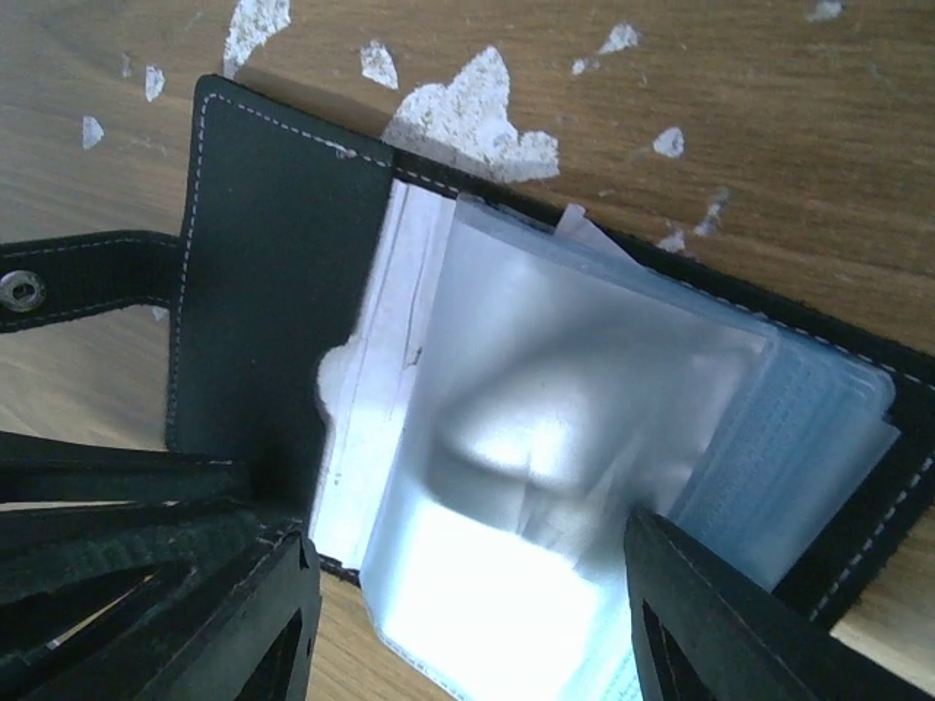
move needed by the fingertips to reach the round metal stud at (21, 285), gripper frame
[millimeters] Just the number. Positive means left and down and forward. [+101, -29, +49]
